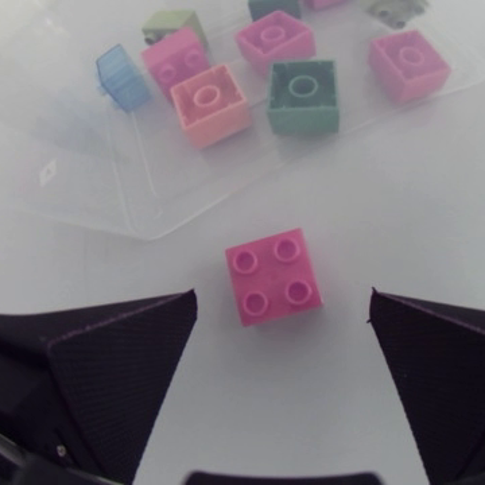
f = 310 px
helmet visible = N
